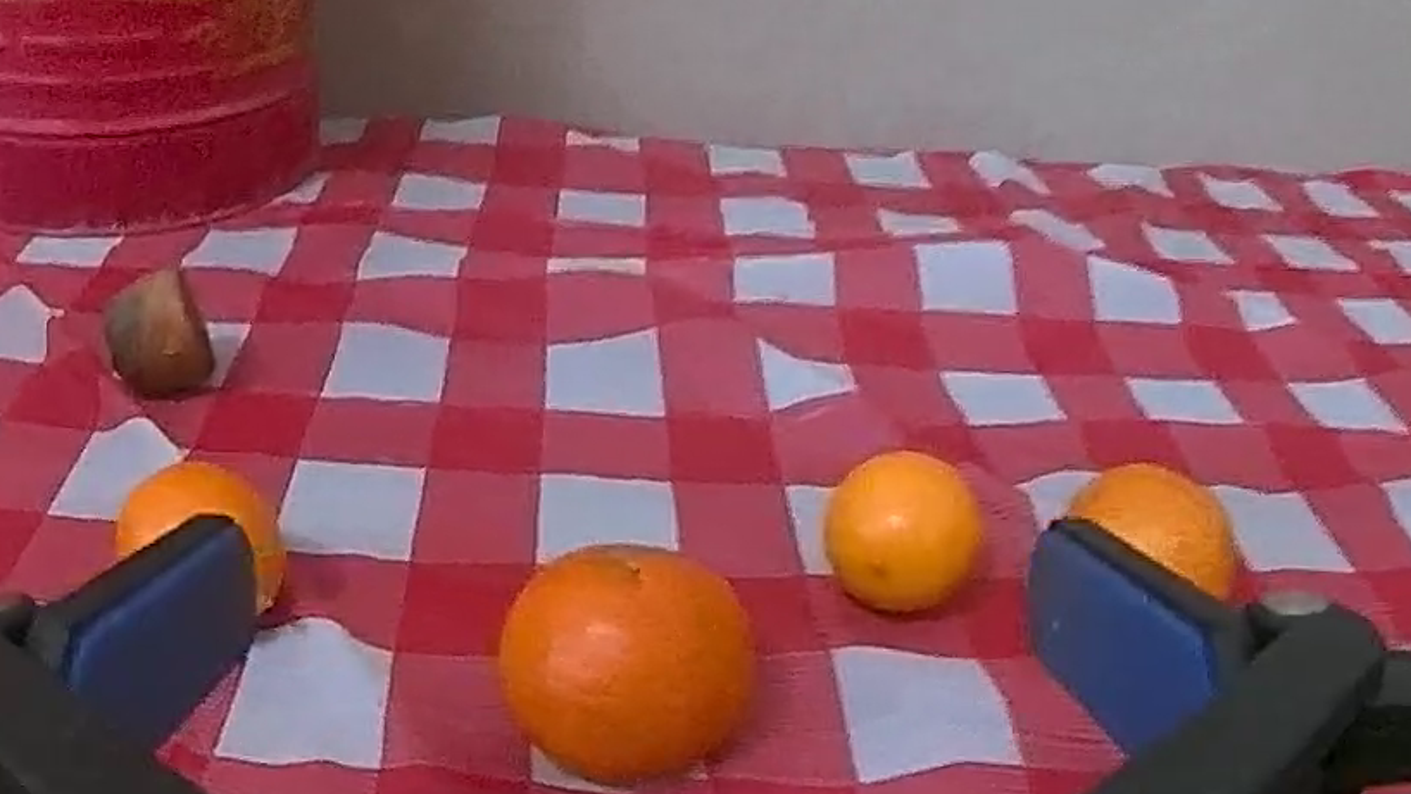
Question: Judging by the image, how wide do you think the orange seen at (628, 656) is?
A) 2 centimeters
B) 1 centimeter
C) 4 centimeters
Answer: C)

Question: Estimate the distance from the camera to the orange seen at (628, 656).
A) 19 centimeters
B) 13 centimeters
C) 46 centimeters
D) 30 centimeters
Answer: A)

